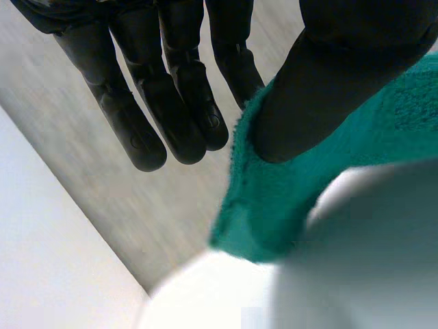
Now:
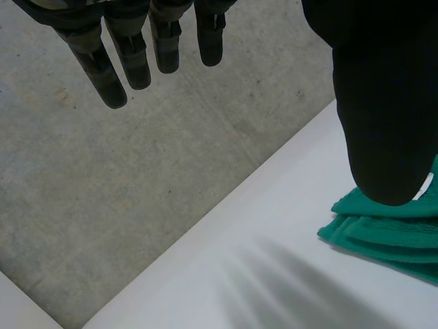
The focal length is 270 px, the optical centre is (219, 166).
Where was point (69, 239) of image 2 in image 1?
[151, 206]
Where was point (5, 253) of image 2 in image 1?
[97, 211]
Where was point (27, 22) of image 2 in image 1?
out of view
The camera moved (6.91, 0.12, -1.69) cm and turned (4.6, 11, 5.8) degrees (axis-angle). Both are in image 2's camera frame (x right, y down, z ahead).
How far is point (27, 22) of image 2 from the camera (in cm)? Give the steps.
Same point in image 1: out of view, so can't triangulate
Estimated depth ≈ 55.3 cm
